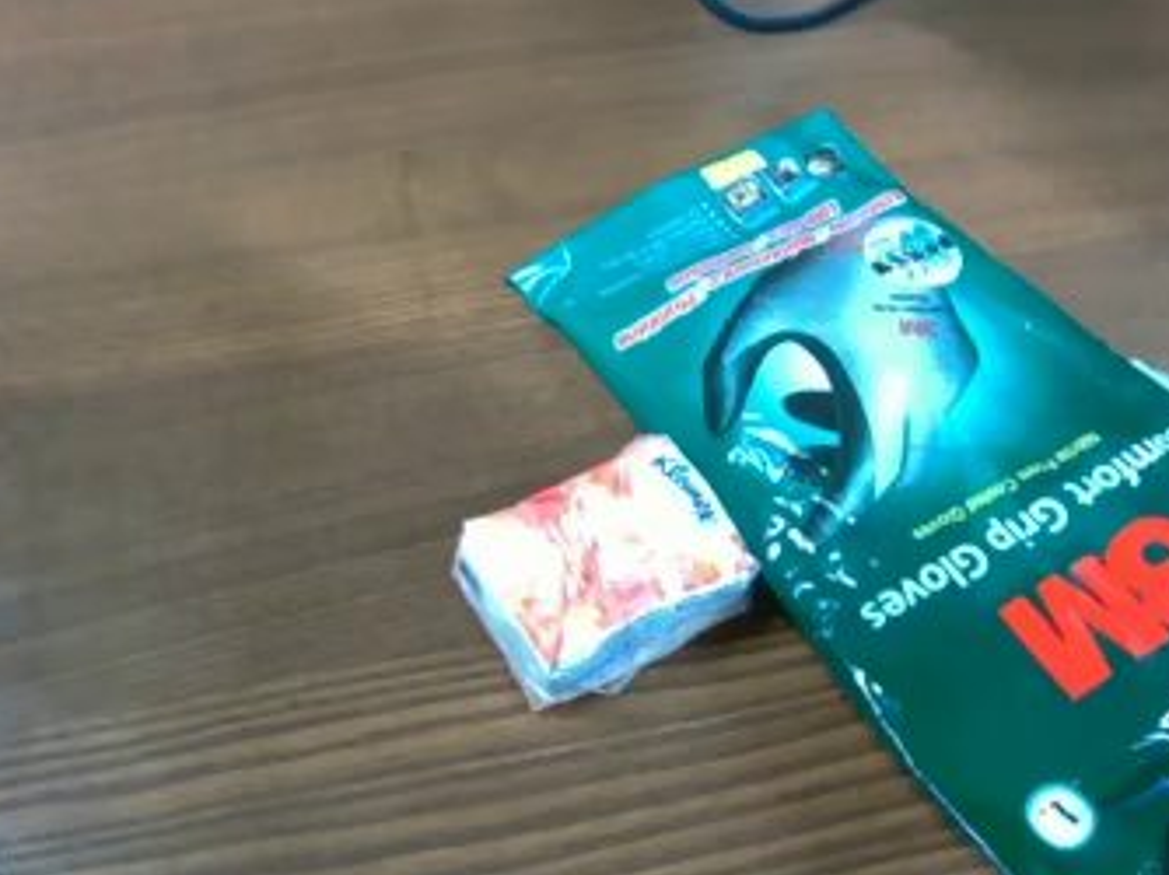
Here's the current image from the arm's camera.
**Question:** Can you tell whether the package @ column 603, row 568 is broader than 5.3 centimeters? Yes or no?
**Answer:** Yes

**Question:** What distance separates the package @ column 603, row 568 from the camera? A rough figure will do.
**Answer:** Around 0.31 meters

